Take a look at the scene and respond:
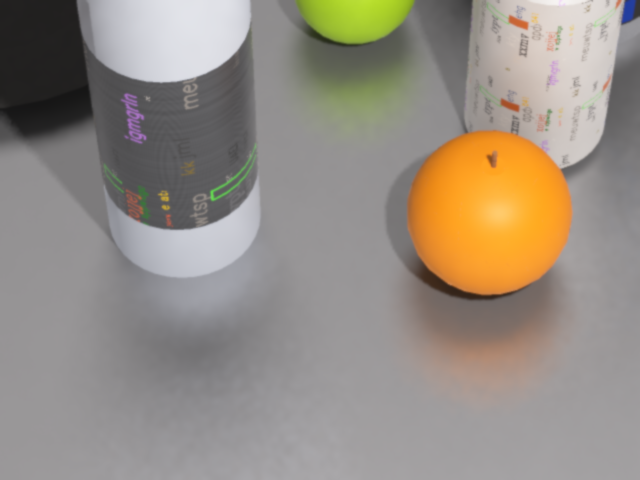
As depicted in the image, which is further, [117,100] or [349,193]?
[349,193]

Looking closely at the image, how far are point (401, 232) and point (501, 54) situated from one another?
0.352 ft

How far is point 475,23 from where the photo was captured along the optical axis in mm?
1041

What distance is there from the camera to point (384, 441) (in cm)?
100.8

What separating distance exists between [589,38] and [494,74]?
0.05 metres

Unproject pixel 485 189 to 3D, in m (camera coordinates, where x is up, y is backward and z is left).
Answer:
(0.023, -1.004, -0.077)

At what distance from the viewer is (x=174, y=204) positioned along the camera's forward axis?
101.3 centimetres

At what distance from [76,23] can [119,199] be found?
0.16m

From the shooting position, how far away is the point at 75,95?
113.1 cm

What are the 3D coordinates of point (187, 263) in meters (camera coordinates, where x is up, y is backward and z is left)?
(-0.011, -1.053, 0.065)

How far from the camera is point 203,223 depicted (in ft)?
3.38

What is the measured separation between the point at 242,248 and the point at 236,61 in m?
0.14

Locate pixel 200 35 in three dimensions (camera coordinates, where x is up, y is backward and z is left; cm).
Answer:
(8.7, -92.3, 5.1)

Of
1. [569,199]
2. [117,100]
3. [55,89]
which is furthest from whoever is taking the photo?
[55,89]

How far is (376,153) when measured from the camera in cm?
110.7

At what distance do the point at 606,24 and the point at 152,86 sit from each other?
223mm

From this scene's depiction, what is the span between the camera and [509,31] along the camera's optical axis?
3.329 feet

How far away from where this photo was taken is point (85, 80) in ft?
3.66

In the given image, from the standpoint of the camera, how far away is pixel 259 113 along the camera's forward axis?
3.684 ft

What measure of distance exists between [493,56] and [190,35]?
182mm

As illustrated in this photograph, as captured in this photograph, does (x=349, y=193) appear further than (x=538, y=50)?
Yes

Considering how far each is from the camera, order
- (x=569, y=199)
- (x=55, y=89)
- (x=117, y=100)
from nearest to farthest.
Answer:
(x=117, y=100) → (x=569, y=199) → (x=55, y=89)
